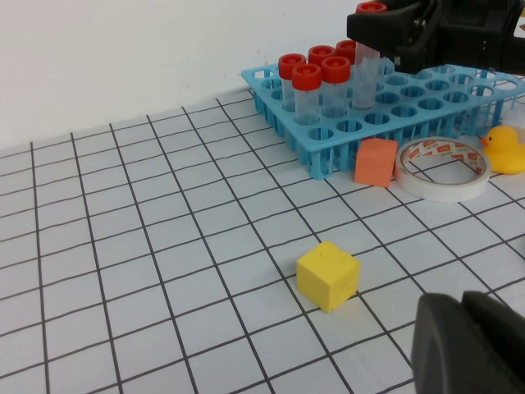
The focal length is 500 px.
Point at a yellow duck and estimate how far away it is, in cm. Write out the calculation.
Location: (503, 148)
Endpoints: (503, 125), (503, 173)
Size in the image = 173 - 125 = 48 px
Physical size: about 4.8 cm
Distance = focal length * physical size / size in the image = 500 * 4.8 / 48 = 50.0 cm
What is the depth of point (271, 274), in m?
0.424
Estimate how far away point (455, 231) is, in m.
0.457
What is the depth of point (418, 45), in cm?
40.0
